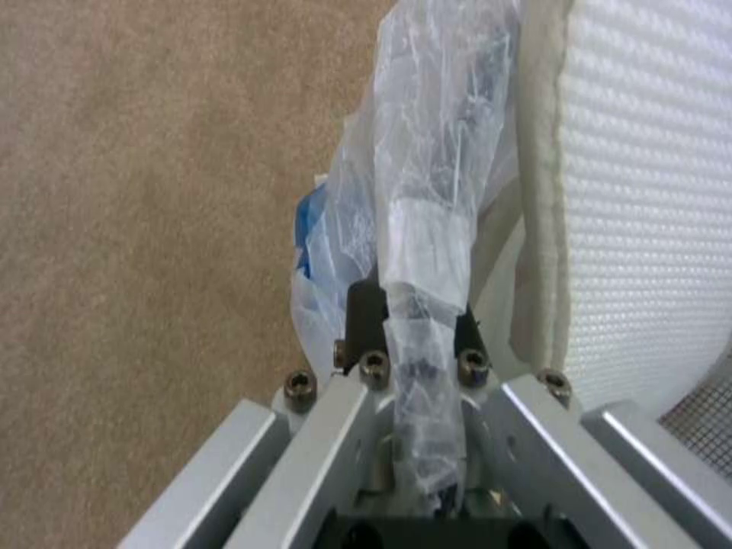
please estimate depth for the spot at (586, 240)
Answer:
122 mm
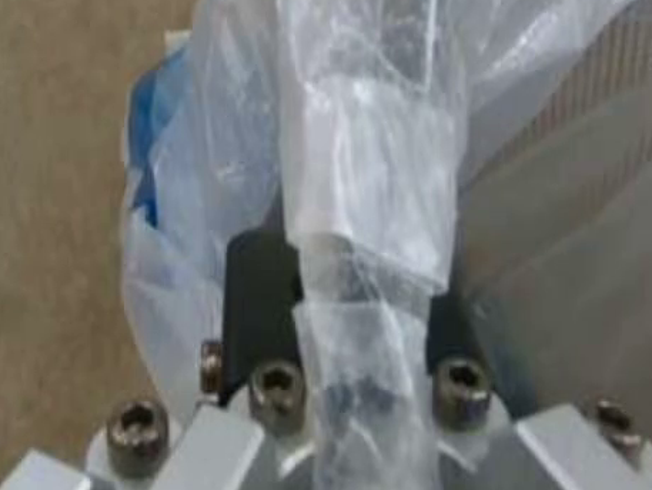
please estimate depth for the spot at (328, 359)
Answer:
105 mm
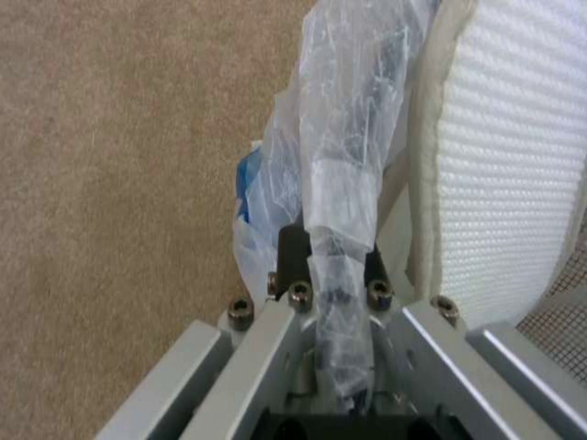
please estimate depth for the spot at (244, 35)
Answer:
462 mm
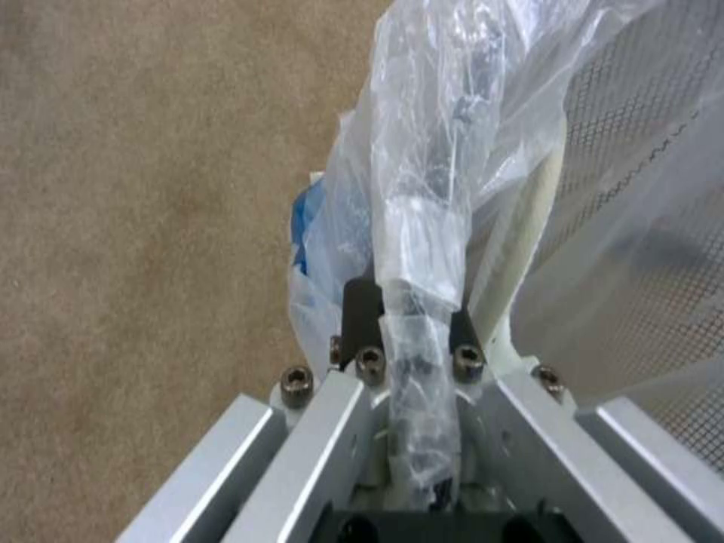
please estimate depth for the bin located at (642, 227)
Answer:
198 mm
